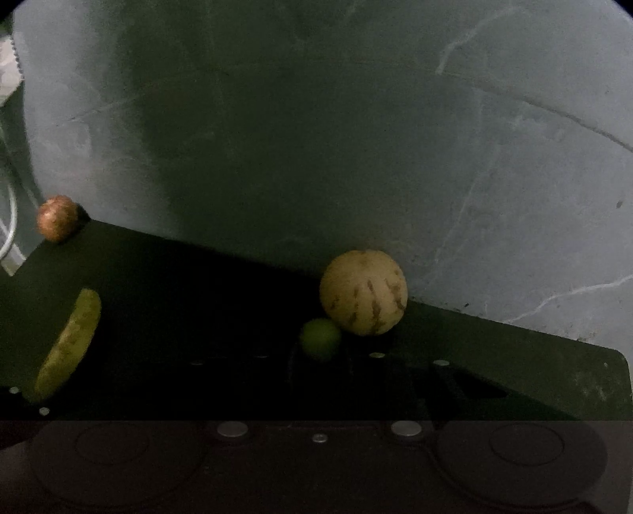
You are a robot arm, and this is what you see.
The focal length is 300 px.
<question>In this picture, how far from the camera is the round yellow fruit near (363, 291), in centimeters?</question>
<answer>around 15.3 centimeters</answer>
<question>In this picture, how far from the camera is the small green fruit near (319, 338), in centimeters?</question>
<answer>around 14.3 centimeters</answer>
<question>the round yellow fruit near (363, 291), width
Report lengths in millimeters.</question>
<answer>around 49 millimeters</answer>
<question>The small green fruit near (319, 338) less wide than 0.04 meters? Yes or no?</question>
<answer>yes</answer>
